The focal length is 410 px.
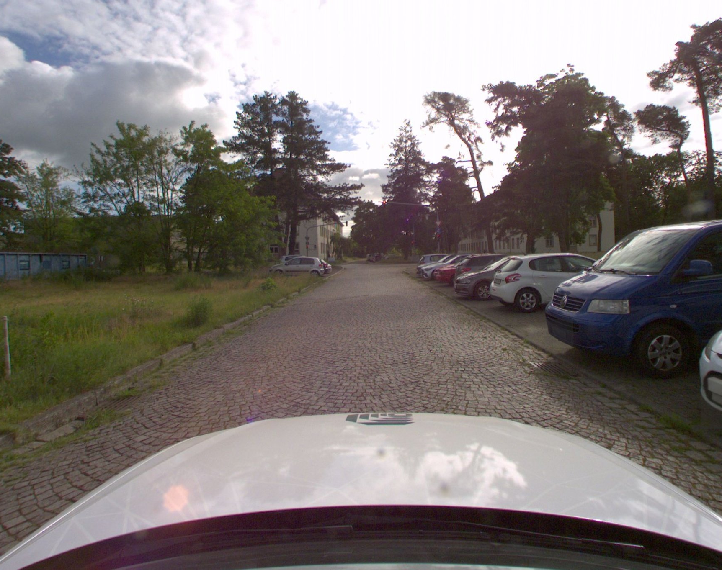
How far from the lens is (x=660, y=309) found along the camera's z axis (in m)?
4.90

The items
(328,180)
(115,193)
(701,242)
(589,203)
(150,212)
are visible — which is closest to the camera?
(701,242)

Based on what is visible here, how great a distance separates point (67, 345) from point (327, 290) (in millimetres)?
12764

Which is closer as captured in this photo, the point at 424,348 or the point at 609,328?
the point at 609,328

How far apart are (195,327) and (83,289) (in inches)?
560

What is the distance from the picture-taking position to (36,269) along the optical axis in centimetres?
2242

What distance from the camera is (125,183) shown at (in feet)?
81.3

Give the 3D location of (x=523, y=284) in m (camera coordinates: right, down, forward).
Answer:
(4.20, -0.02, 10.33)

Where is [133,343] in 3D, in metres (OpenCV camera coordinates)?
(-3.75, 0.94, 6.94)

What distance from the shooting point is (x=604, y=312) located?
510 centimetres

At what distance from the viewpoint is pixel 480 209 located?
28.4 meters

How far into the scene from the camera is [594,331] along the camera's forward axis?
514cm

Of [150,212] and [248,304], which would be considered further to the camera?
[150,212]

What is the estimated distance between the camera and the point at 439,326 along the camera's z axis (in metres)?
8.42

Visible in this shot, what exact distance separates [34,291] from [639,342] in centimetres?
2185

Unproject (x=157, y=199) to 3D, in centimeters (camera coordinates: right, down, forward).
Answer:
(-1215, -506, 2448)

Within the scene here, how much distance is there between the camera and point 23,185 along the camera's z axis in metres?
50.6

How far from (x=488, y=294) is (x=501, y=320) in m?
4.03

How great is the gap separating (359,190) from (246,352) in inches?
1754

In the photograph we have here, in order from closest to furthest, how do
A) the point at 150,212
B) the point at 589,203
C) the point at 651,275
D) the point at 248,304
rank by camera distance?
the point at 651,275 → the point at 248,304 → the point at 150,212 → the point at 589,203

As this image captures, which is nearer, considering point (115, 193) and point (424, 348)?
point (424, 348)

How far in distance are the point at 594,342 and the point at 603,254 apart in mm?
1902

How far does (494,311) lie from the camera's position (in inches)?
424
